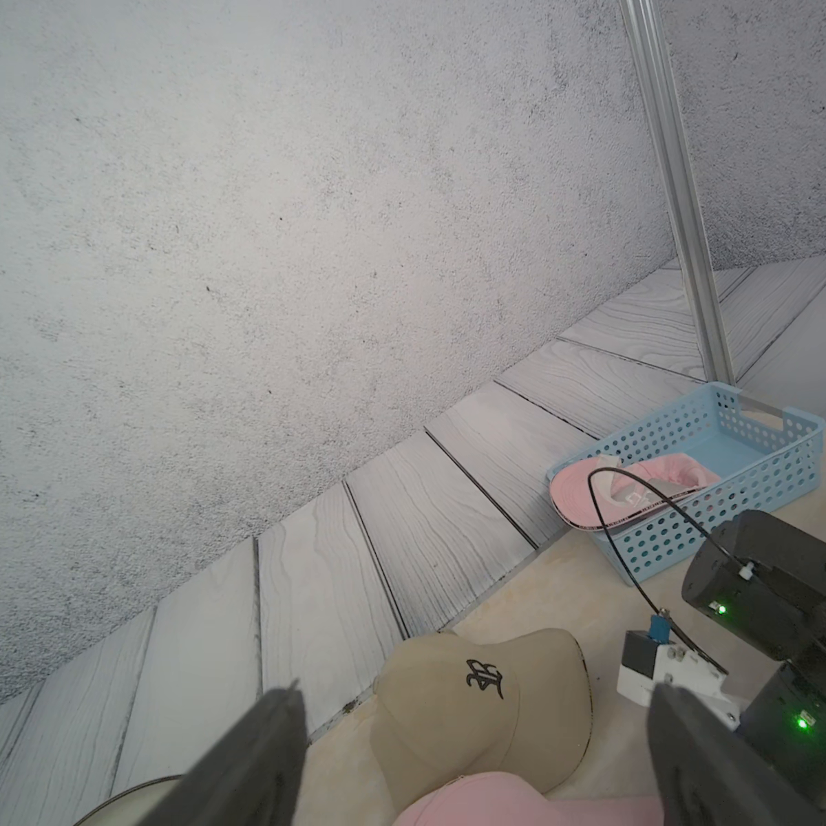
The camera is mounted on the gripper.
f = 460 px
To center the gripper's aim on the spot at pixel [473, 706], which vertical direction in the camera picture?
down
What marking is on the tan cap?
It has a dark, stylized letter emblem on the front.
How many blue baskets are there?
One
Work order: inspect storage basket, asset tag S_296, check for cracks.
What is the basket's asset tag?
The basket's asset tag is S_296.
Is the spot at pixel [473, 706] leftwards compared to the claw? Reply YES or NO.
NO
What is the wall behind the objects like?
Rough, pale grey plaster
